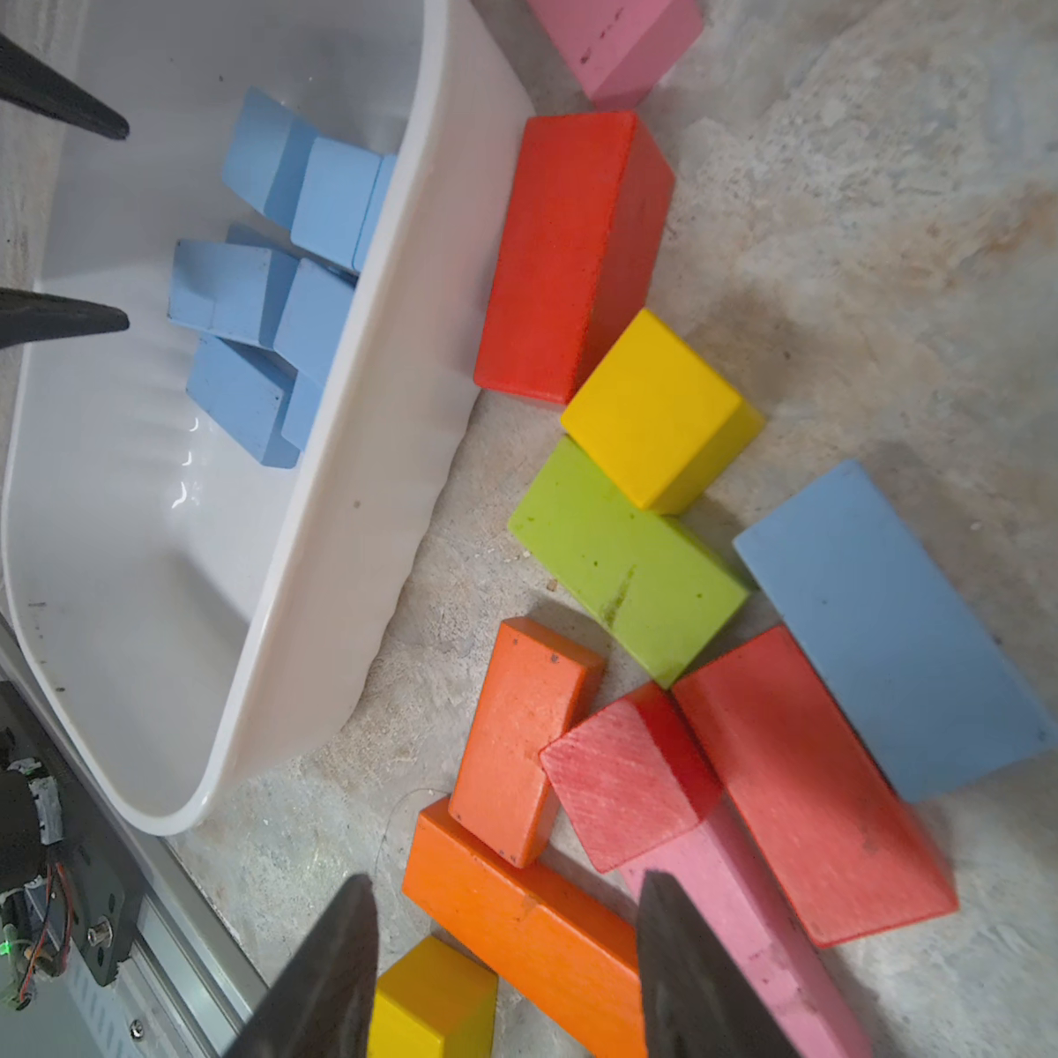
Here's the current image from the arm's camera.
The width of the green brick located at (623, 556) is 30 mm.
